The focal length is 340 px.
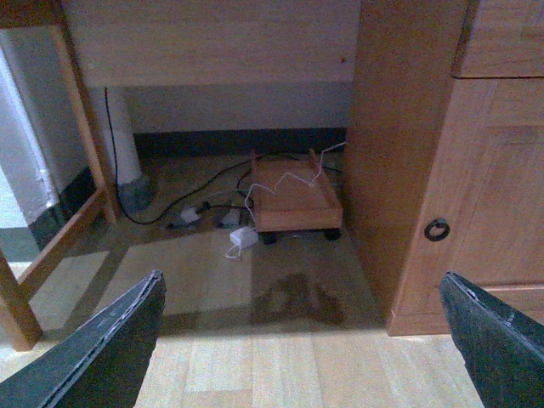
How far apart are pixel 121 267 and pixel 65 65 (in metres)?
0.53

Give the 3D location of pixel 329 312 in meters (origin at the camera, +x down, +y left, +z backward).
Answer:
(0.242, -0.132, -0.784)

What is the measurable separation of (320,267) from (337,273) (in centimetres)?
5.0

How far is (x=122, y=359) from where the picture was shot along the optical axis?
7.7cm

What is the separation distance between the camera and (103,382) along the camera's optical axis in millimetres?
70

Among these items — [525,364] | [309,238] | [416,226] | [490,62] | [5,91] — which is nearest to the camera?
[525,364]

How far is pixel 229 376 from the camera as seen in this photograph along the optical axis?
25.72 inches

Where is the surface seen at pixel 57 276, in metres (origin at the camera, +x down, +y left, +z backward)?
(0.181, 0.565, -0.883)

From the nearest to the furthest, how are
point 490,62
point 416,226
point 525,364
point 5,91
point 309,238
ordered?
point 525,364 < point 490,62 < point 416,226 < point 5,91 < point 309,238

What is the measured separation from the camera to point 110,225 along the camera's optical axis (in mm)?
1083

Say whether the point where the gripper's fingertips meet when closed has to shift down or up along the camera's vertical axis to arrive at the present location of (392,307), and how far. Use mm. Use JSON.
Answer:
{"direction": "down", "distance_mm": 181}

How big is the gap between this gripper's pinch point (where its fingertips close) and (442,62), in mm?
482

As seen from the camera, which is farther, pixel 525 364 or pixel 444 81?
pixel 444 81

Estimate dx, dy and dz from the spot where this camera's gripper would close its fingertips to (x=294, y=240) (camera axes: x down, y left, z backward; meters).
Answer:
(0.075, -0.058, -0.904)

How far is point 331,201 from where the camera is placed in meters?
1.03

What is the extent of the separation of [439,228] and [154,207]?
36.25 inches

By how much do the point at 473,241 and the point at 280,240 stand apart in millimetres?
541

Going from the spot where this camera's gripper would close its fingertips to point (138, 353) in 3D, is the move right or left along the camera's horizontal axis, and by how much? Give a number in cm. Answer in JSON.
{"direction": "left", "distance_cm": 4.1}

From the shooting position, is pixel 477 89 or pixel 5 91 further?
pixel 5 91

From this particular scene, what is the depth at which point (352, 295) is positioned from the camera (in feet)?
2.71

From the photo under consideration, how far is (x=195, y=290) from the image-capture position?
848 millimetres

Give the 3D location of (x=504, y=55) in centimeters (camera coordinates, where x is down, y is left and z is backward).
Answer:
(-19.2, -29.2, -42.2)

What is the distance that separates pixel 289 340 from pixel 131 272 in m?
0.46

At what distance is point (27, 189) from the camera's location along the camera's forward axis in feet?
2.85

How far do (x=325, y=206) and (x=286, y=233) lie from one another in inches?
5.77

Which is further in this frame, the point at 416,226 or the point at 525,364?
the point at 416,226

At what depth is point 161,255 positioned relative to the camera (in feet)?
3.13
